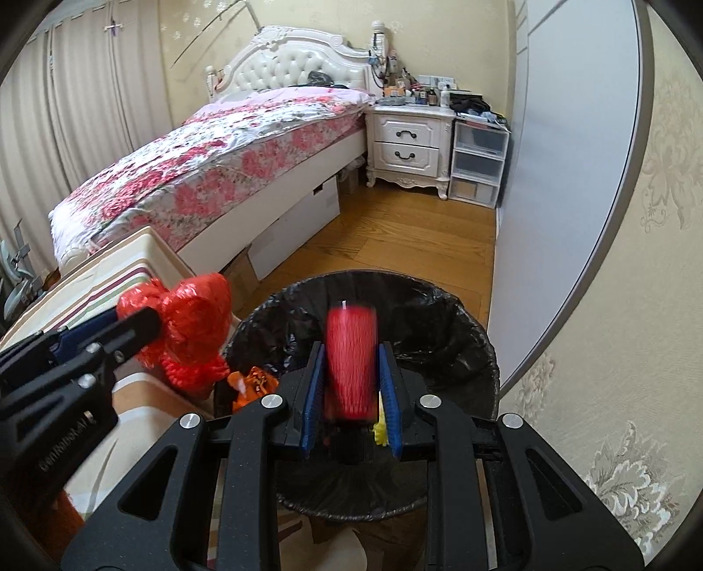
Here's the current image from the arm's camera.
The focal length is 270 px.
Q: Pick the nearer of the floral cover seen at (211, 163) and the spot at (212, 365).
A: The spot at (212, 365)
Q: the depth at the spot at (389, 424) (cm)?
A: 7.5cm
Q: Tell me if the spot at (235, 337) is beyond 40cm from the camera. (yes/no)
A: No
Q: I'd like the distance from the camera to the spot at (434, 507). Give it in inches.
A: 1.7in
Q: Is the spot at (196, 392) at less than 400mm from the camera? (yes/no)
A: Yes
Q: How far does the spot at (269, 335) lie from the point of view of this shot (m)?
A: 0.283m
